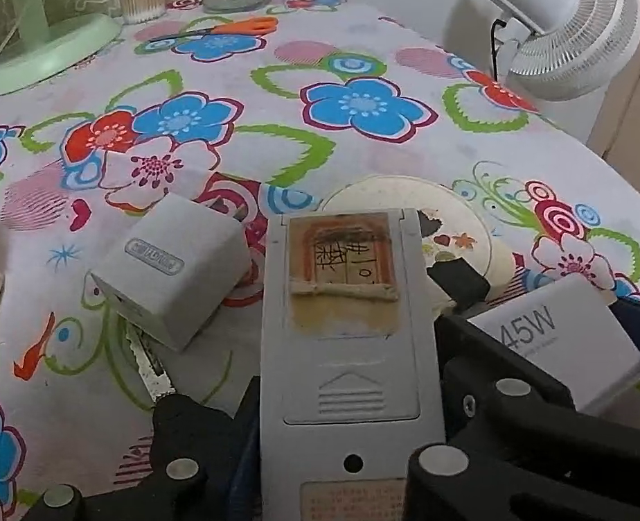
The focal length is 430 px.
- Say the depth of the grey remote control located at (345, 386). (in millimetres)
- approx. 96 mm
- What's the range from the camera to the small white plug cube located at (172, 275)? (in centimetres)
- approx. 13 cm
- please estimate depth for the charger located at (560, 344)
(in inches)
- approx. 4 in
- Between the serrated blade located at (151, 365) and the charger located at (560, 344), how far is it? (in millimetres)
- approx. 133 mm
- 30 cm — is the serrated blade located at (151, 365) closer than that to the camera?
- yep
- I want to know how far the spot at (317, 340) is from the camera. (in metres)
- approx. 0.10 m
